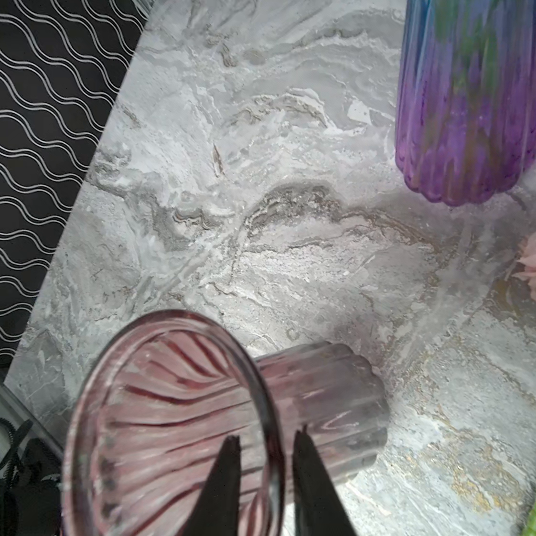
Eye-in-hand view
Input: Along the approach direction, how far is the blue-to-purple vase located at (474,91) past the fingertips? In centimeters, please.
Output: 15.9
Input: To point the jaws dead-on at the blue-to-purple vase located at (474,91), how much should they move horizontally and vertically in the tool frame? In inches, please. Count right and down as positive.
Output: 4.8, -3.7
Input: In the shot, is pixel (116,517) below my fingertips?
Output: yes
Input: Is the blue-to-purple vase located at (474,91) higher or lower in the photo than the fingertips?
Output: higher
